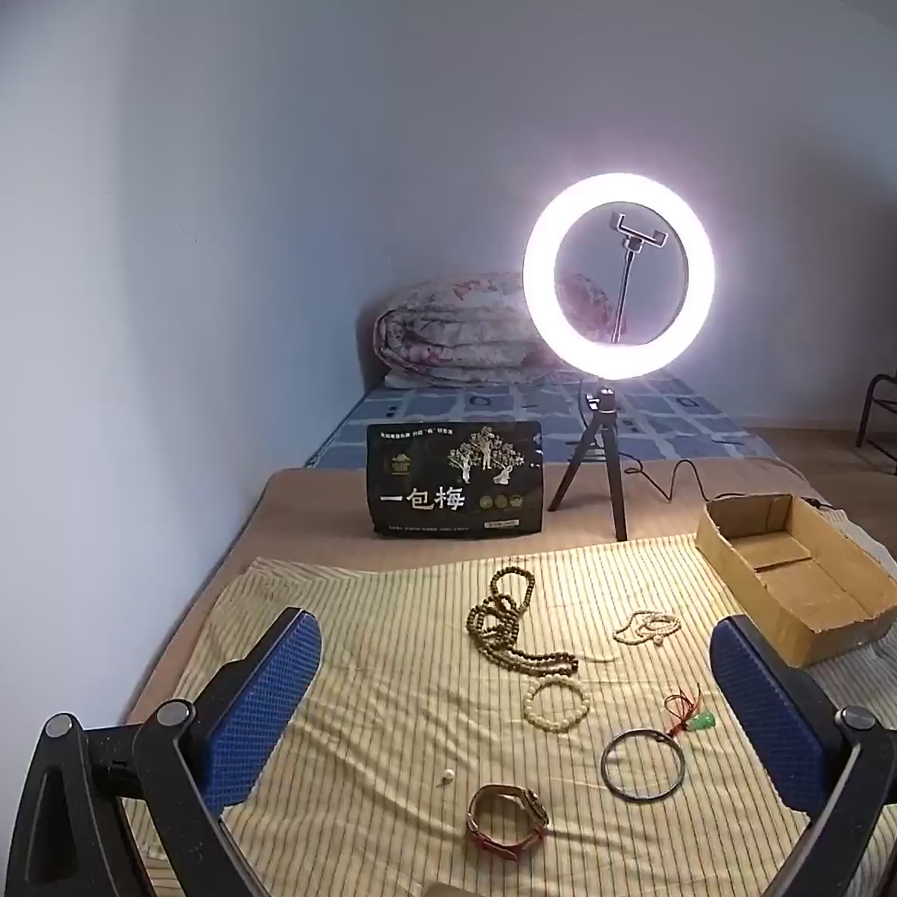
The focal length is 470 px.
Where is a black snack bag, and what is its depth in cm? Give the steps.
Position in the image: (435, 480)
Edge pixels: (367, 480), (542, 478)
Apparent size = sqrt((542 - 367)^2 + (480 - 478)^2) = 175 px
Actual size ≈ 23.4 cm
Depth = focal length * actual size / apparent size = 470 * 23.4 / 175 = 62.8 cm
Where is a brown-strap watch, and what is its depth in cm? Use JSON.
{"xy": [524, 796], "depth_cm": 29.2}
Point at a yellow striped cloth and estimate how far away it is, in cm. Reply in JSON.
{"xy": [346, 827], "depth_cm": 26.6}
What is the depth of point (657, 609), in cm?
49.4
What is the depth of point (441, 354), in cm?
132.5
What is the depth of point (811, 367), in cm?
186.8
